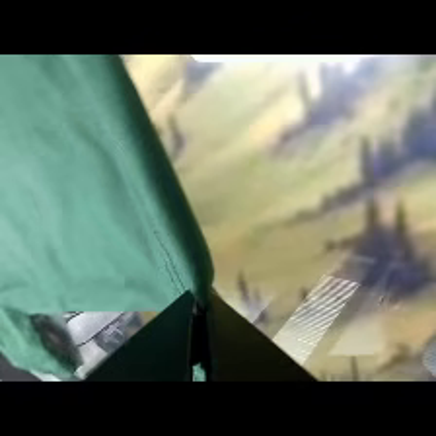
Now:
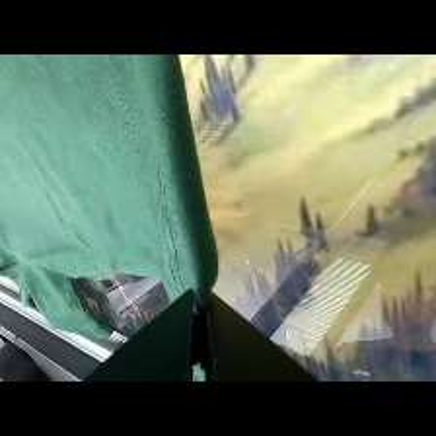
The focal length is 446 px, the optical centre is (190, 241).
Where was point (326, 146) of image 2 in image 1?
[273, 221]
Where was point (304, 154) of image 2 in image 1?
[253, 226]
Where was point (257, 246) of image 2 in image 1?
hidden
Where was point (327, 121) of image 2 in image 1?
[274, 197]
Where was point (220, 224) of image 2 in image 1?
hidden
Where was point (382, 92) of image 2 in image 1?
[325, 176]
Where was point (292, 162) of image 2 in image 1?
[242, 231]
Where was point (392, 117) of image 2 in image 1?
[336, 201]
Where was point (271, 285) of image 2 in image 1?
hidden
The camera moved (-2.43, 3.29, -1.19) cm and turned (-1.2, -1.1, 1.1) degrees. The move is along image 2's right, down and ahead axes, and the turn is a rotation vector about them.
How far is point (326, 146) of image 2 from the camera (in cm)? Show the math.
Match in image 1: (273, 221)
Lens distortion: small
Without the rotation = (273, 221) rotated by (1.2, 1.1, -1.1) degrees = (282, 210)
Disparity in y = 210 - 146 = 64 px
Pixels from centre = 210 - 241 = -31 px
Depth = (focal length * move down - pixels from centre * move ahead) / disparity = (446 * 3.29 - (-31) * (-1.19)) / 64 = (1467.34 - 36.89) / 64 = 1430.45 / 64 = 22.4 cm
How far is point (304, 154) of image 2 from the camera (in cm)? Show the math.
Match in image 1: (253, 226)
Lens distortion: small
Without the rotation = (253, 226) rotated by (1.2, 1.1, -1.1) degrees = (261, 215)
Disparity in y = 215 - 154 = 61 px
Pixels from centre = 215 - 241 = -26 px
Depth = (focal length * move down - pixels from centre * move ahead) / disparity = (446 * 3.29 - (-26) * (-1.19)) / 61 = (1467.34 - 30.94) / 61 = 1436.4 / 61 = 23.5 cm
